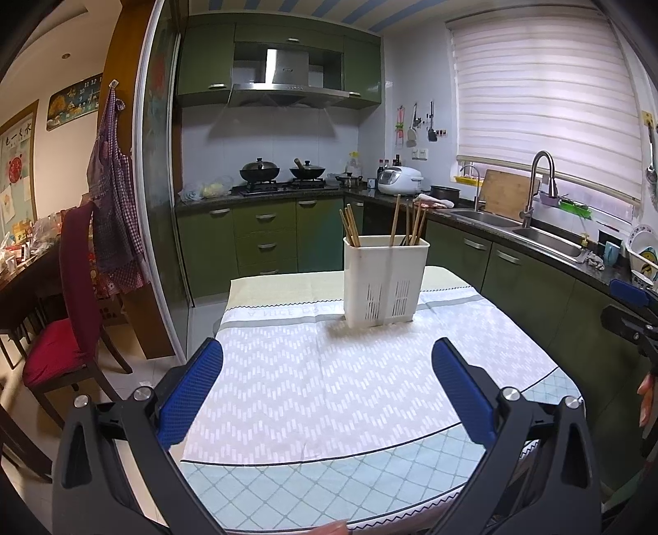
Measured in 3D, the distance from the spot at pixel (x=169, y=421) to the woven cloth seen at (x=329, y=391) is 0.30 m.
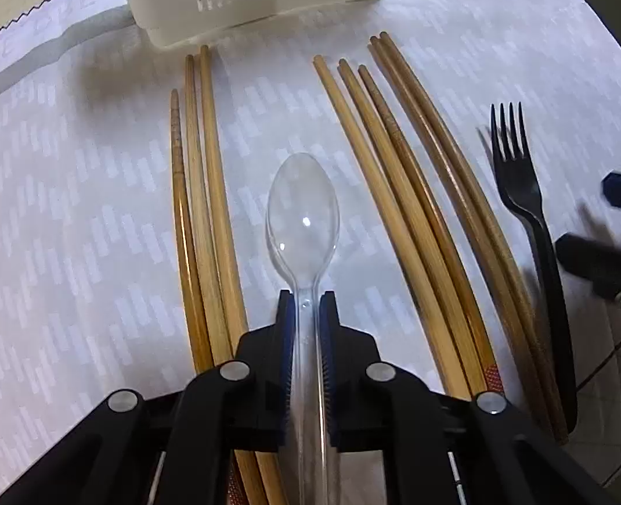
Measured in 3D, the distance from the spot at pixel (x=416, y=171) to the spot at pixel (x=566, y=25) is 0.22 m.
